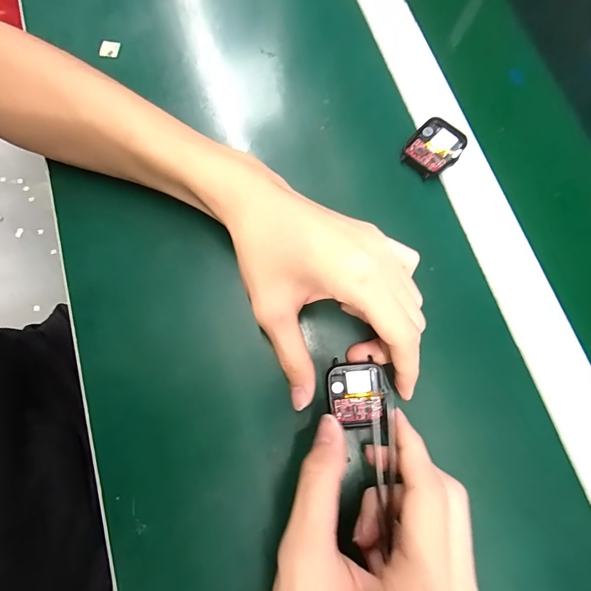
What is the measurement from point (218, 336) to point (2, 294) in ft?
3.91

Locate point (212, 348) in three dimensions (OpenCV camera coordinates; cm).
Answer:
(-6.5, 4.1, 25.1)

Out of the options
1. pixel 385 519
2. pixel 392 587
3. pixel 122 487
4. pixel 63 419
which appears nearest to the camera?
pixel 392 587

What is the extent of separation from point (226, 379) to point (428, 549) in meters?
0.16

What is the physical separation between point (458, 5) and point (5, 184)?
1.41 m

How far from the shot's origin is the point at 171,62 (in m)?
0.28

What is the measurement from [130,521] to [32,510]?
0.18 meters

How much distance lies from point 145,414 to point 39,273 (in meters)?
1.13

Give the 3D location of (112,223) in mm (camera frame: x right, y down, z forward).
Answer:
(-142, -56, 250)

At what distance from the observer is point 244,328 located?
255 millimetres

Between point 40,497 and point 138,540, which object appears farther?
point 40,497

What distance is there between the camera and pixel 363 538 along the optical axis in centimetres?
18.1

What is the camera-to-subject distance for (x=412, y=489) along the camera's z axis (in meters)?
0.16

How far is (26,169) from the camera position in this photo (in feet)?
3.58

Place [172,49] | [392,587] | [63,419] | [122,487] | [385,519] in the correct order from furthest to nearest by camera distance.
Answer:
[63,419] > [172,49] > [122,487] > [385,519] > [392,587]

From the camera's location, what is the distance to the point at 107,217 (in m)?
0.25

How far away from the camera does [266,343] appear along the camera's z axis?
10.08 inches

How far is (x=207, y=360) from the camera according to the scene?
249mm

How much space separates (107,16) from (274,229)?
11.67 inches

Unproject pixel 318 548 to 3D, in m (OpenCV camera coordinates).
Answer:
(0.011, 0.122, 0.155)

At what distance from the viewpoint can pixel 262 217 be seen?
0.641 ft

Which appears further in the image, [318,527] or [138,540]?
[138,540]

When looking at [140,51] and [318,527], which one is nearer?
[318,527]
